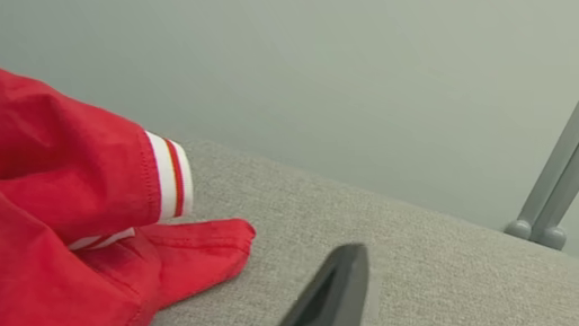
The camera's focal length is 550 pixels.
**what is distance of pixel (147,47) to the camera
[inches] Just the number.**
24.8

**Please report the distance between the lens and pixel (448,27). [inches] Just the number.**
23.7

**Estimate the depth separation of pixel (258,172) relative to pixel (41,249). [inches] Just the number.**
6.7

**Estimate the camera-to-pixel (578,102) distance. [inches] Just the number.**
24.7

